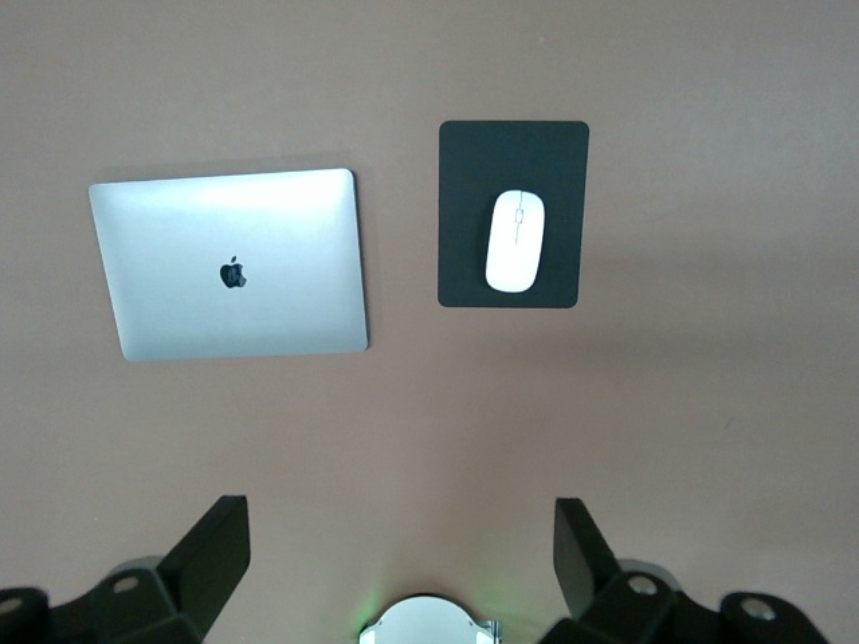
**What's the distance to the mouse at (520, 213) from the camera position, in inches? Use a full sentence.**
The distance between the lens and the mouse at (520, 213) is 22.4 inches.

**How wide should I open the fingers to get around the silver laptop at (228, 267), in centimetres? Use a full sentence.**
Edge to edge, the silver laptop at (228, 267) spans 21.3 centimetres.

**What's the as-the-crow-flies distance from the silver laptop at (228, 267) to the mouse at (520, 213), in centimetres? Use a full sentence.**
From the silver laptop at (228, 267) to the mouse at (520, 213) it is 34.0 centimetres.

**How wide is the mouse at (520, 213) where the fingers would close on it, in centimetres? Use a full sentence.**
Edge to edge, the mouse at (520, 213) spans 5.8 centimetres.

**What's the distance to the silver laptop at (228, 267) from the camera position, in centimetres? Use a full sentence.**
Seen from the camera, the silver laptop at (228, 267) lies at a depth of 60.7 centimetres.

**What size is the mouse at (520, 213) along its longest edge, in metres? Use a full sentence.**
In real life, the mouse at (520, 213) is about 0.111 metres long.

